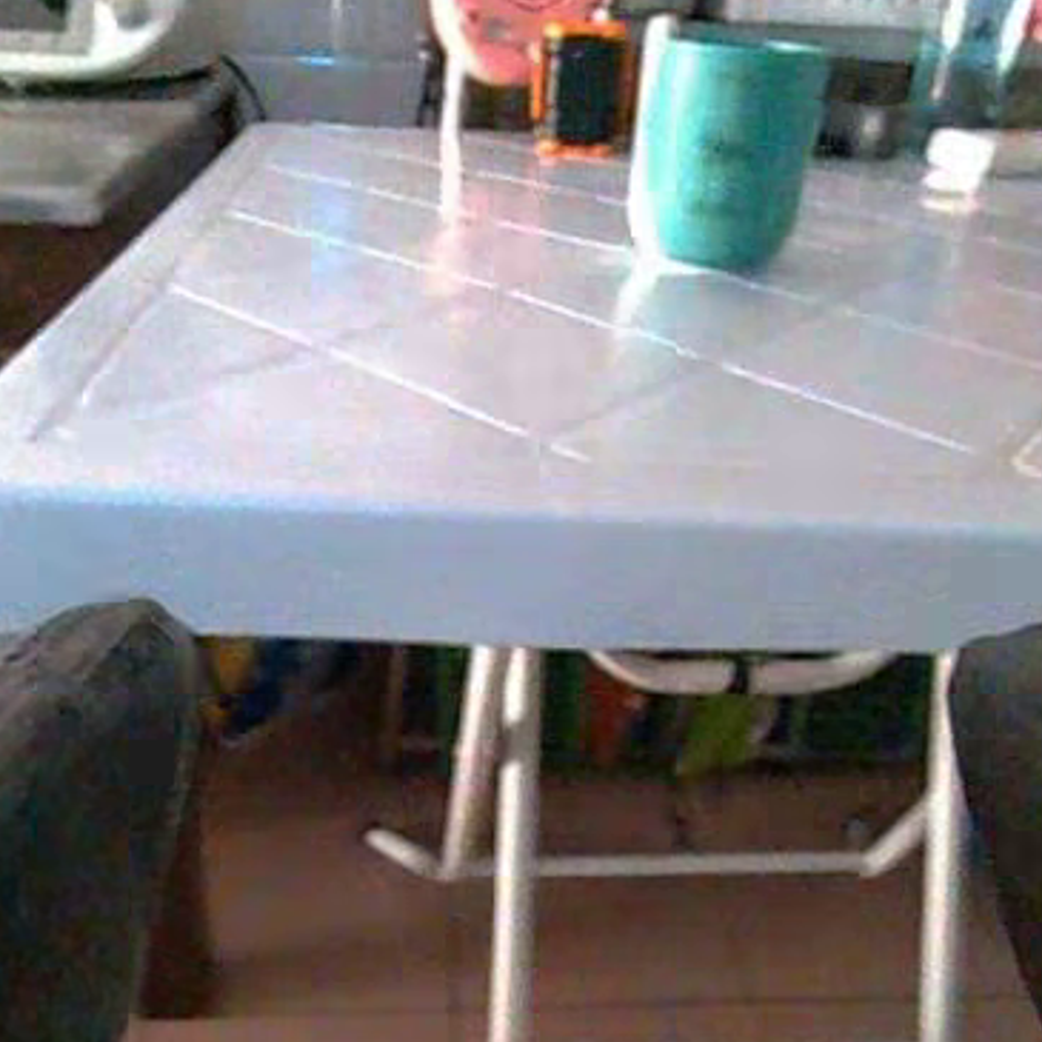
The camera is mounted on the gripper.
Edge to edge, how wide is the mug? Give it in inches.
2.9 in
